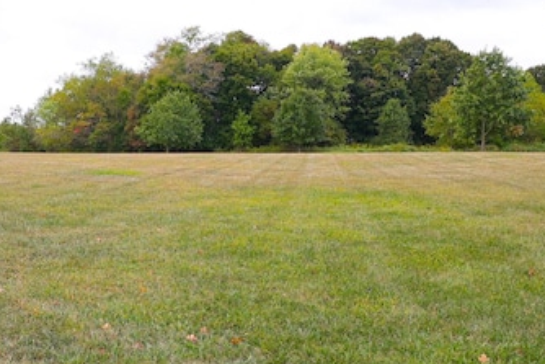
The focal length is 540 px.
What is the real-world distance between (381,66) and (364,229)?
57.1 m

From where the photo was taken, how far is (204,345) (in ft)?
13.6

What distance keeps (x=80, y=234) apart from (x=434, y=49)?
2491 inches

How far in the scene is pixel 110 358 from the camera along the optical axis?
383 cm

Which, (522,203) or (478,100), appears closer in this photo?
(522,203)

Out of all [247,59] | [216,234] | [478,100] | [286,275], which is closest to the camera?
[286,275]

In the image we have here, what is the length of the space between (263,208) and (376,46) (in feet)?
193

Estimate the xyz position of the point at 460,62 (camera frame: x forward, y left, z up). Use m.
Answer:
(65.69, -21.19, 13.57)

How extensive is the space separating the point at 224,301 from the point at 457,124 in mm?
48887

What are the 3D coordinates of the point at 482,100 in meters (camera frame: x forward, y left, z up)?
(48.74, -17.46, 6.86)

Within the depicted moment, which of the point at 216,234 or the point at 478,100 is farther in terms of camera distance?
the point at 478,100

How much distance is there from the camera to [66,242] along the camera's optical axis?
25.3ft

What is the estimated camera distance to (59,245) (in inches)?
295

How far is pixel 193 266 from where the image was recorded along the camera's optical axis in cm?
652

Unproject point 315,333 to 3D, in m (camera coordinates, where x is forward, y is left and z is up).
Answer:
(4.47, -0.34, -1.24)

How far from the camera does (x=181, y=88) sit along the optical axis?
5778 cm

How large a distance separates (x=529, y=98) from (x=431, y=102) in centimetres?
1183

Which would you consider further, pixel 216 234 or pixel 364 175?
pixel 364 175

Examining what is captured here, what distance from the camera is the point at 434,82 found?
64.6 m

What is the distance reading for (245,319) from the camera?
4.77 metres

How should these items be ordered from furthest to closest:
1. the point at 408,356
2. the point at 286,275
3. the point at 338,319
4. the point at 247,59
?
the point at 247,59, the point at 286,275, the point at 338,319, the point at 408,356

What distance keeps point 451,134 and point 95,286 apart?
2068 inches

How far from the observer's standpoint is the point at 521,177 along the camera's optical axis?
20.0m
